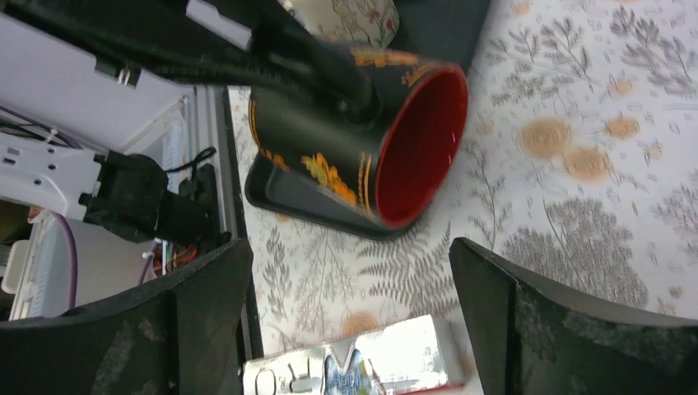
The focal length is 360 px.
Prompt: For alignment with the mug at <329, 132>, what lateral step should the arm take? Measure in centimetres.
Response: 1.2 to the left

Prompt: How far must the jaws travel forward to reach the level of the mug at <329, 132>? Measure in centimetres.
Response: 7.3

